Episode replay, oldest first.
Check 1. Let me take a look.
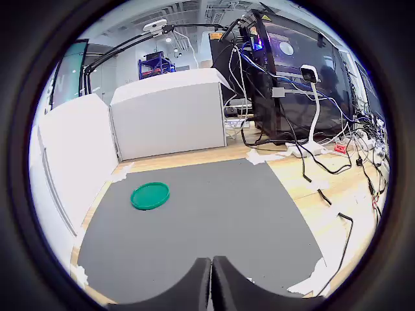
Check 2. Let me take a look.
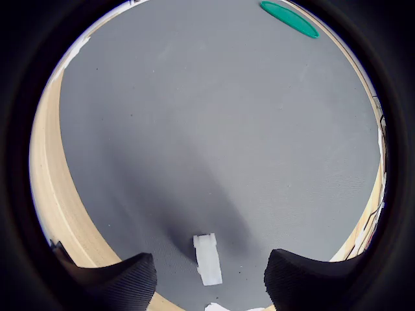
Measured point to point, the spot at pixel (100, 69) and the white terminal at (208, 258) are 6 inches apart.
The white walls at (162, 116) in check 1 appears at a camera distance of 19 inches.
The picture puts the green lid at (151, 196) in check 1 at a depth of 14 inches.
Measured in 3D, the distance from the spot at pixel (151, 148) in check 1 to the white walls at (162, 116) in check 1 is 4 inches.
